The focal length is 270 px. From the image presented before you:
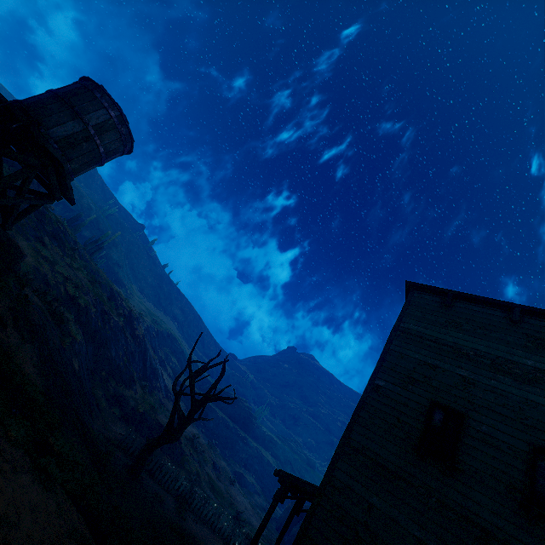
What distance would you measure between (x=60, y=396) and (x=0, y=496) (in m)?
5.72

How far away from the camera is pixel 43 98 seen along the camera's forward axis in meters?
8.39

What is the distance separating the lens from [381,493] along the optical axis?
627 centimetres

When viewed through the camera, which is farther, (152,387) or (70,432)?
(152,387)

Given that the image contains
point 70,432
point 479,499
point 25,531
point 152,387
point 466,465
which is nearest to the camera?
point 25,531

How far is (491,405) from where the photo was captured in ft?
22.6

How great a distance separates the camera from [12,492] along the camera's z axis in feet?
13.4

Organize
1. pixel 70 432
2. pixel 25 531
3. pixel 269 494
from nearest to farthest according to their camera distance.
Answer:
pixel 25 531, pixel 70 432, pixel 269 494

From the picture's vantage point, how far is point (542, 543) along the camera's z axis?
5102mm

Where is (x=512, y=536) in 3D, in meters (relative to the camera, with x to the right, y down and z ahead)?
(4.63, 5.09, 5.26)

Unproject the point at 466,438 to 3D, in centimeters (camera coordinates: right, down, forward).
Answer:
(467, 399, 657)

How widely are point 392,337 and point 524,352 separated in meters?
3.37

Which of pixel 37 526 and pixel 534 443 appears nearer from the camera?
pixel 37 526

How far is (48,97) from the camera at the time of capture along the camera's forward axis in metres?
8.45

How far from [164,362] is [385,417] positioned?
43215 millimetres

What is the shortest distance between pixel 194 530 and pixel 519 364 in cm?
1431

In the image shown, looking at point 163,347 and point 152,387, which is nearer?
point 152,387

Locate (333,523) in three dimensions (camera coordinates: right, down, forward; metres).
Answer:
(1.37, 5.64, 6.13)

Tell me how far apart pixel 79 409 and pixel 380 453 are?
10.7 m

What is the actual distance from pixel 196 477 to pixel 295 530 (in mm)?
16225

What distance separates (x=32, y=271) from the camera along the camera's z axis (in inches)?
620

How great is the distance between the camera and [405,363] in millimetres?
8305

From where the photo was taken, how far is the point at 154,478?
14.0m
